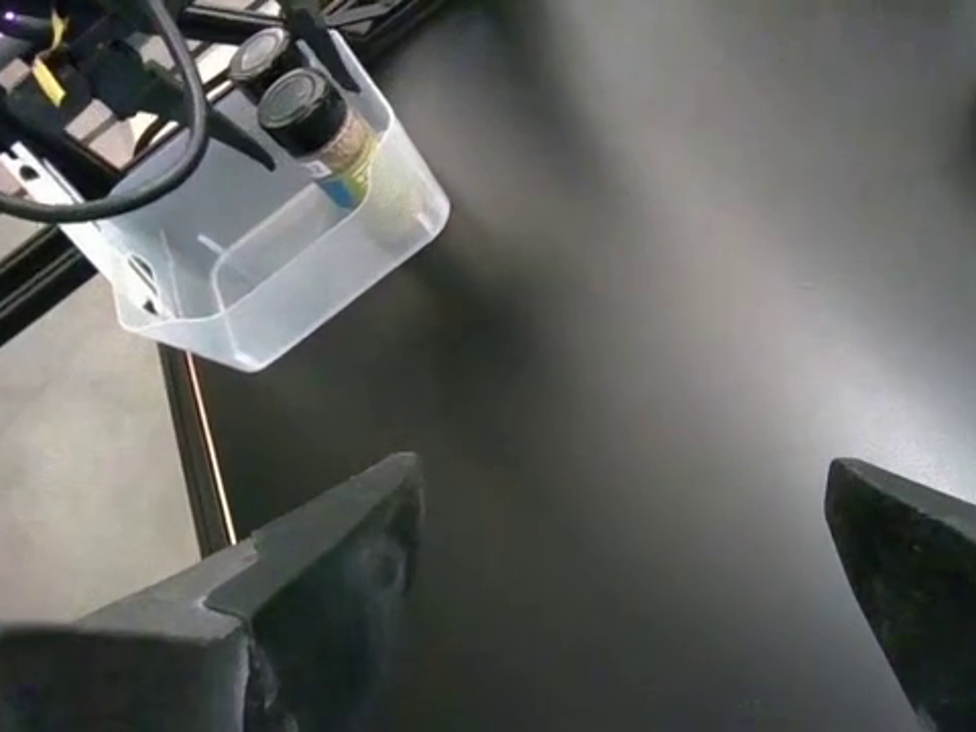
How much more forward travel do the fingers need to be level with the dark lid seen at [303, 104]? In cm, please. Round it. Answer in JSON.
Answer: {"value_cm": 28}
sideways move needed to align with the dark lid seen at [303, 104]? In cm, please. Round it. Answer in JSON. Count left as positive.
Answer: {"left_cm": 15}
